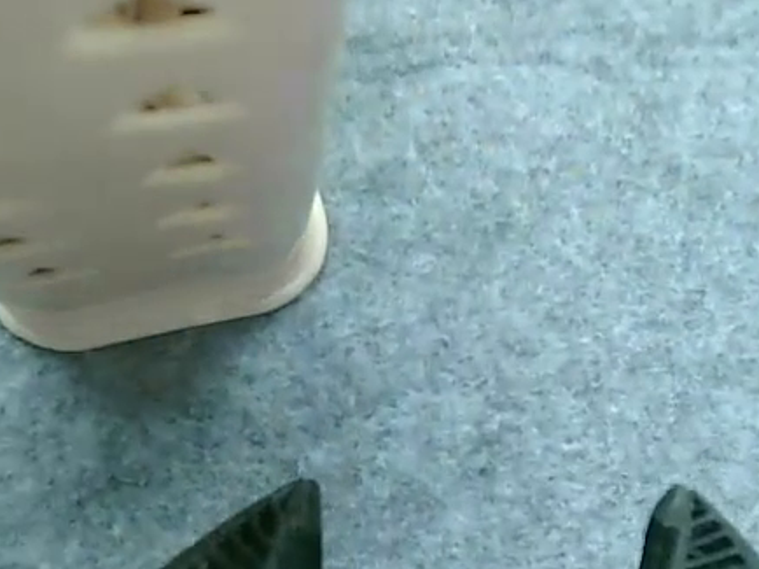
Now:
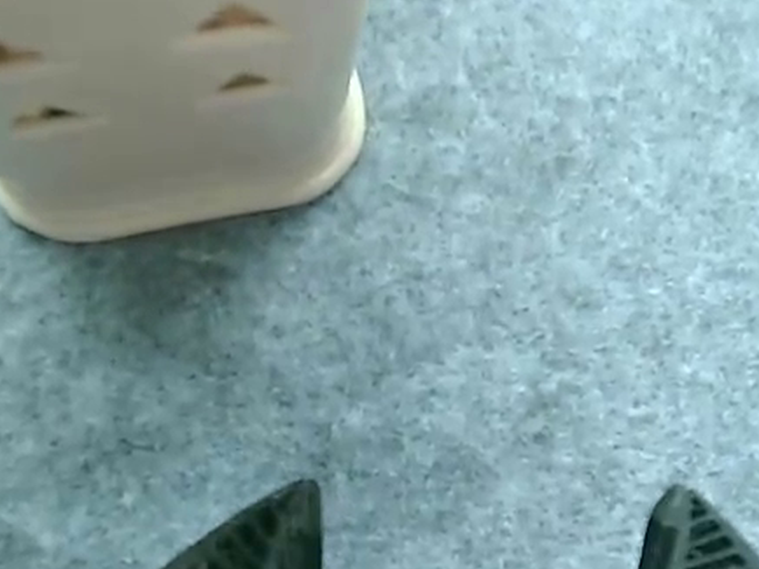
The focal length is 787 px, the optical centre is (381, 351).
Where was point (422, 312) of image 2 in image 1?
[378, 361]
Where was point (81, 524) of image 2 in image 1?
[75, 554]
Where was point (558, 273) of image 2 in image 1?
[500, 325]
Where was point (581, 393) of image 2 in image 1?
[520, 431]
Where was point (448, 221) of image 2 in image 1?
[401, 279]
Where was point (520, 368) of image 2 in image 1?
[465, 410]
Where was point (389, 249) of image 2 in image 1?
[348, 305]
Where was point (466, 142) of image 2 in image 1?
[416, 209]
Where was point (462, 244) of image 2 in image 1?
[414, 300]
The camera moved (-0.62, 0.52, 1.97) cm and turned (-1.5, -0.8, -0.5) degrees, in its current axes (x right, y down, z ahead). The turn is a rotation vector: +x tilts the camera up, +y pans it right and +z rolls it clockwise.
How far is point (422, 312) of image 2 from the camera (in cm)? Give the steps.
In image 1: (378, 361)
Lens distortion: small
Without the rotation = (378, 361) rotated by (1.5, 0.8, 0.5) degrees = (389, 340)
Shift in x = 389 - 422 = -33 px
Pixels from centre = 389 - 381 = 8 px
Depth = (focal length * move right - pixels from centre * move ahead) / shift = (787 * (-0.62) - 8 * 1.97) / (-33) = (-487.94 - 15.76) / (-33) = -503.7 / (-33) = 15.3 cm
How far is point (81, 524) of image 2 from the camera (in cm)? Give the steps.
In image 1: (75, 554)
Lens distortion: small
Without the rotation = (75, 554) rotated by (1.5, 0.8, 0.5) degrees = (88, 529)
Shift in x = 88 - 81 = 7 px, too small to triangulate
Depth: about 14.4 cm
